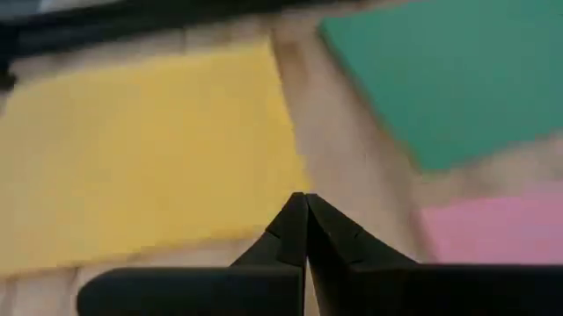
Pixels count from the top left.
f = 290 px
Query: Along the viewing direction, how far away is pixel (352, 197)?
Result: It's 22.8 cm away.
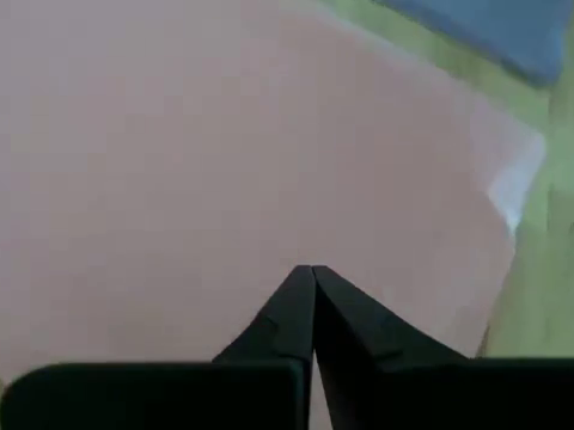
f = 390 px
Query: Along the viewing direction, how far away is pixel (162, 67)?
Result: It's 18.4 cm away.
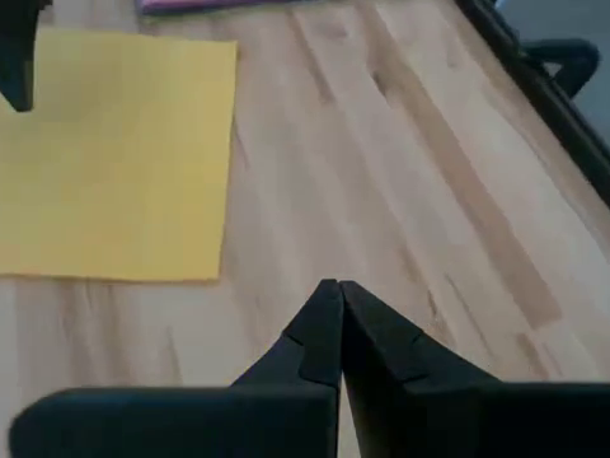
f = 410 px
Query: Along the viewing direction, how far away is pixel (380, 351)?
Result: It's 6.9 cm away.
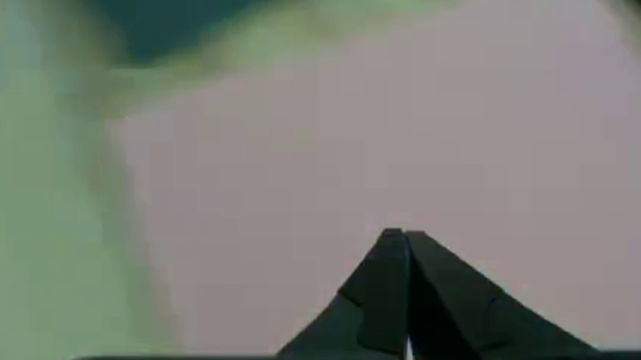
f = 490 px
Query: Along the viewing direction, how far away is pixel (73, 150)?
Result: It's 26.0 cm away.
